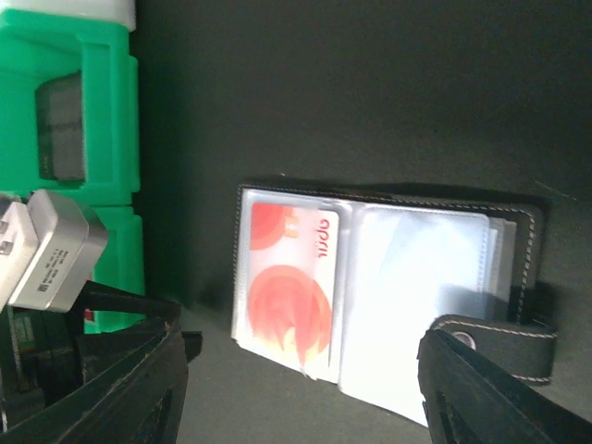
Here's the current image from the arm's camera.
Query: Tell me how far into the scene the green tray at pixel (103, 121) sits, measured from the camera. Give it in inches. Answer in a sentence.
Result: Measured from the camera, the green tray at pixel (103, 121) is 9.5 in away.
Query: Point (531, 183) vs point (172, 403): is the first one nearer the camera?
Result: no
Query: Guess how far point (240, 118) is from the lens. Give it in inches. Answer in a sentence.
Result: Point (240, 118) appears at a camera distance of 8.7 in.
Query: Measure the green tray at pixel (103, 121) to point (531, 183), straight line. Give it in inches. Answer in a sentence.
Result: Taking depth into account, the green tray at pixel (103, 121) and point (531, 183) are 9.8 in apart.
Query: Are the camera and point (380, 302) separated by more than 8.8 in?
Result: no
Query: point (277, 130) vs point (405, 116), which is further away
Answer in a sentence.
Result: Seen from the camera, of point (277, 130) and point (405, 116) the further one is point (277, 130).
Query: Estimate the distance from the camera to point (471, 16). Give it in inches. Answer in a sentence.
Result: By my estimate, point (471, 16) is 5.7 in from the camera.
